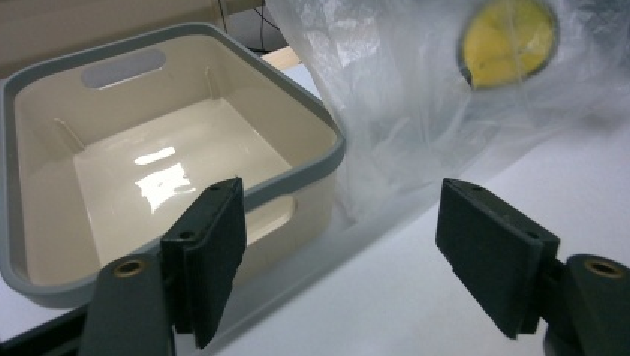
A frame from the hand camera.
Q: Estimate the distance from the camera to the point at (216,111). Measure in cm.
A: 38.0
Q: Quick sanity check: the point at (86,32) more than 50 centimetres out from the camera? (Y/N)
A: Y.
Q: From the camera, how far is the point at (303,228), in cm?
A: 22.9
Q: How far off is the point at (325,45) from whoever took this picture, in cm?
A: 20.3
Q: How much distance separates the camera from the point at (373,108), in cm?
A: 22.1
Q: Let me know the depth of the point at (240,174). Measure in cm.
A: 30.6
Q: Range to the point at (250,136), in cm?
A: 34.5
